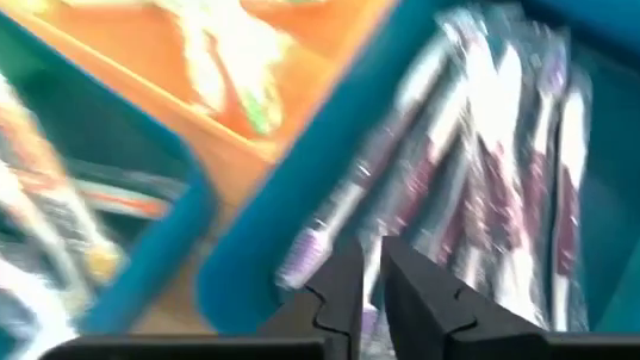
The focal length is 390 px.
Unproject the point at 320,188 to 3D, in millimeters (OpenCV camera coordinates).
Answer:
(0, 5, 209)

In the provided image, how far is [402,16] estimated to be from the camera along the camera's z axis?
195 mm

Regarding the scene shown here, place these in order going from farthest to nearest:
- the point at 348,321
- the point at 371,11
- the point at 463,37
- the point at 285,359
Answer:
the point at 371,11
the point at 463,37
the point at 348,321
the point at 285,359

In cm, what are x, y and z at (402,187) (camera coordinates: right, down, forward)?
(4.5, 0.4, 20.8)

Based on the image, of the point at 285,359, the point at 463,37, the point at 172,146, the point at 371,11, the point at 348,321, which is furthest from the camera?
the point at 371,11

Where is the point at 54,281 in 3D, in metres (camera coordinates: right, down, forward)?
(-0.125, 0.048, 0.186)

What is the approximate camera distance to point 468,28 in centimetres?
22.2

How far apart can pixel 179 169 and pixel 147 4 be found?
0.400 feet

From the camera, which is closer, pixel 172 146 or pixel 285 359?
pixel 285 359

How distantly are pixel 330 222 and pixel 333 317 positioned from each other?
0.145m

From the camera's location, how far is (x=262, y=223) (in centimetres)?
17.4

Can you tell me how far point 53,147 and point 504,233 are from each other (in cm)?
23.3

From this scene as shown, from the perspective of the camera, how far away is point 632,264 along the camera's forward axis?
0.194m

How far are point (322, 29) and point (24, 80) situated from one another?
16.6 cm

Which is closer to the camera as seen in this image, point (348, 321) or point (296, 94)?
point (348, 321)

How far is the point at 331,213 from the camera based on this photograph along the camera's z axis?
8.20 inches

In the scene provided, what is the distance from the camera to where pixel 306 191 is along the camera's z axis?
0.199 meters

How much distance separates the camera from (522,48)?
21.5 centimetres

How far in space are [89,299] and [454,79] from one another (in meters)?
0.225

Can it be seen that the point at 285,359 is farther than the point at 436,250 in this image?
No

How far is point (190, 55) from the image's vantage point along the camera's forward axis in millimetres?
237

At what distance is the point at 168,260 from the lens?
0.191 m

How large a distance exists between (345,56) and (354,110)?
0.058m
